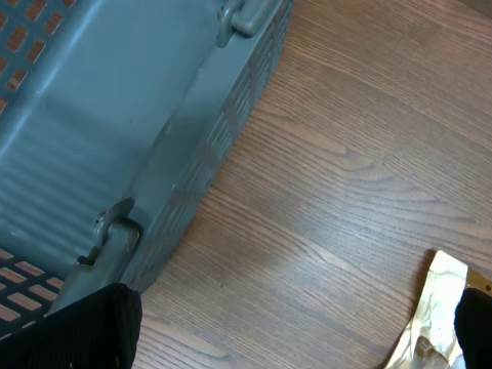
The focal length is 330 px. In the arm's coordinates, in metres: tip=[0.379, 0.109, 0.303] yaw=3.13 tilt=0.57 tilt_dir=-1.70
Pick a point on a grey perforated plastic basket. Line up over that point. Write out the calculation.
Grey perforated plastic basket: pixel (115, 83)
Spot straight below the gripper: (273, 240)
Gap right in the picture ~ -0.191 m
Gap up in the picture ~ 0.184 m
Picture right, in the arm's axes = (cos(yaw), sin(yaw)) = (cos(3.13), sin(3.13)) = (-1.000, 0.012)
Picture up, in the arm's axes = (-sin(yaw), cos(yaw)) = (-0.012, -1.000)
Move = gap right * picture right + gap up * picture up = -0.191 * (-1.000, 0.012) + 0.184 * (-0.012, -1.000) = (0.189, -0.186) m
Target = tip + move = (0.379, 0.109) + (0.189, -0.186) = (0.568, -0.077) m
Distance to move = sqrt(0.189**2 + (-0.186)**2) = 0.265 m
Lined up already (within 0.02 m)? 0.265 >= 0.02, so no
